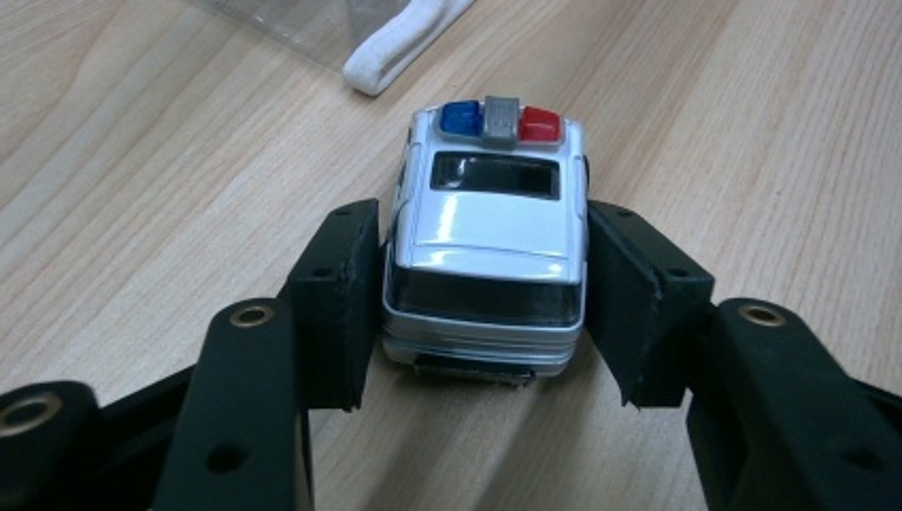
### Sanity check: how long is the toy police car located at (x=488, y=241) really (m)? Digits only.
0.054

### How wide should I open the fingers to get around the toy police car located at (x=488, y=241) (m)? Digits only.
0.036

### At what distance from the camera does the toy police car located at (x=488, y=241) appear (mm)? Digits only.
81

